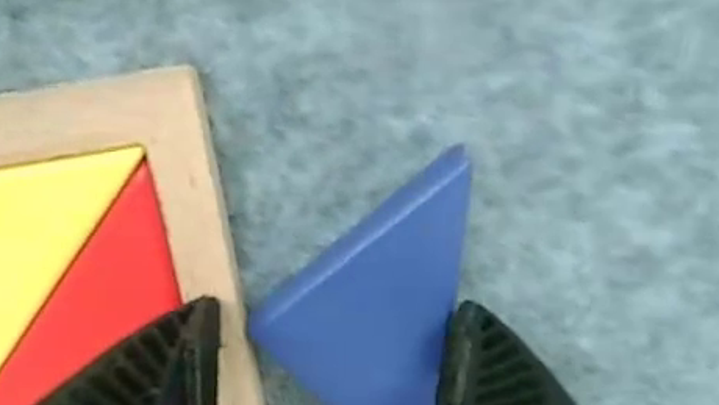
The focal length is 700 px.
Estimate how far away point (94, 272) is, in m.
0.115
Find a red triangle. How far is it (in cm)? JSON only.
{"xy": [100, 311], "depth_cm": 11.7}
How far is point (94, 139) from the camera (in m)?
0.107
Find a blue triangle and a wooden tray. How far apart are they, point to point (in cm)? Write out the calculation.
Blue triangle: pixel (377, 311), depth ≈ 11.4 cm
Wooden tray: pixel (210, 169), depth ≈ 10.9 cm
Offset across the image ≈ 3.5 cm
Depth offset = 11.4 − 10.9 = 0.5 cm
Total distance = √(offset across the image² + depth offset²) = √(3.5² + 0.5²) = 3.5 cm
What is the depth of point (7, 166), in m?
0.110
